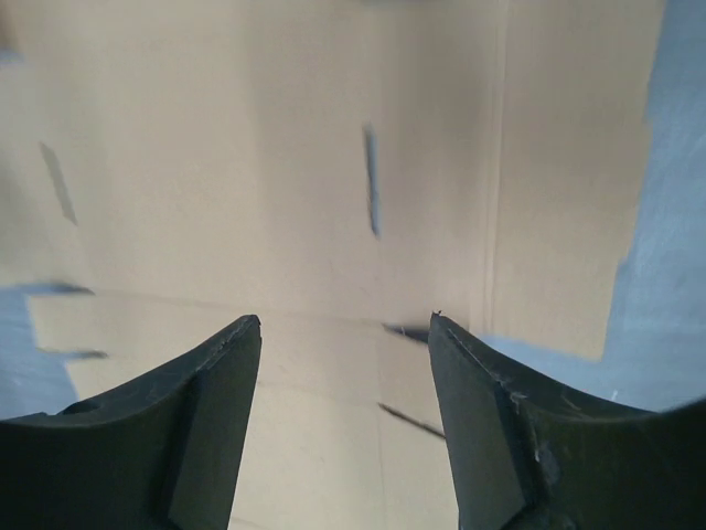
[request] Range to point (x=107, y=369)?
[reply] about 412 mm
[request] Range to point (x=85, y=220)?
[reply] about 347 mm
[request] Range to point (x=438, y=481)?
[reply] about 316 mm
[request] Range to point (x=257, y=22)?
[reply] about 239 mm
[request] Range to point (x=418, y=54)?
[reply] about 216 mm
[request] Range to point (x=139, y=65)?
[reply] about 276 mm
